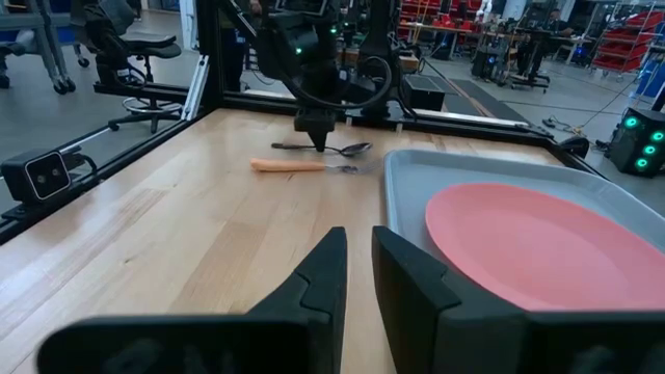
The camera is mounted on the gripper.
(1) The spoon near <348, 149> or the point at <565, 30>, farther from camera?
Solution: The point at <565, 30>.
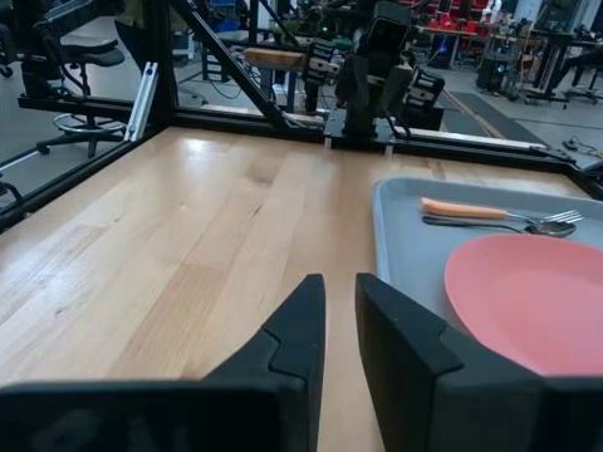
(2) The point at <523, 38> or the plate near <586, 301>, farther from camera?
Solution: The point at <523, 38>.
